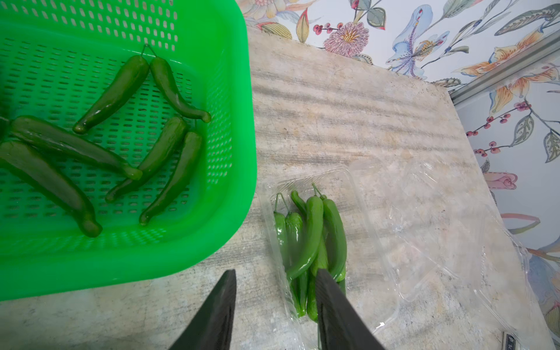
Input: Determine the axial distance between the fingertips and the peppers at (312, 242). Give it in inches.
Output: 3.5 inches
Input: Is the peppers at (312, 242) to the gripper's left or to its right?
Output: right
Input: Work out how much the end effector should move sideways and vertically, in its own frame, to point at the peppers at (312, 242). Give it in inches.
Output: 1.4 inches right and 2.7 inches down
